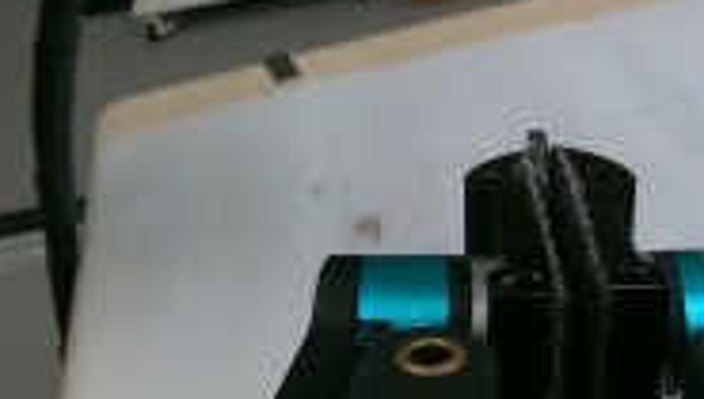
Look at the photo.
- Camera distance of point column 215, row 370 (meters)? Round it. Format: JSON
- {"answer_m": 0.43}
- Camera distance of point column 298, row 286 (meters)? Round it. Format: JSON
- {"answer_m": 0.47}
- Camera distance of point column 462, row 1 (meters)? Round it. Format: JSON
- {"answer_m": 2.12}
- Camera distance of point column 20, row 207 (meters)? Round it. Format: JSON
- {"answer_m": 2.03}
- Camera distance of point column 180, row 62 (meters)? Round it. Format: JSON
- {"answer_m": 2.33}
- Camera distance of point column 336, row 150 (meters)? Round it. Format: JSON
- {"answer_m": 0.56}
